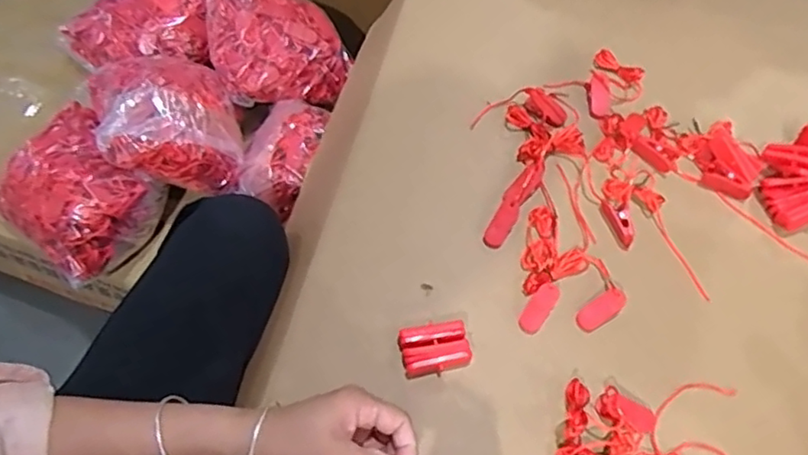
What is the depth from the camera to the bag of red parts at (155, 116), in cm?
78.3
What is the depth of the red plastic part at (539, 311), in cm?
56.9
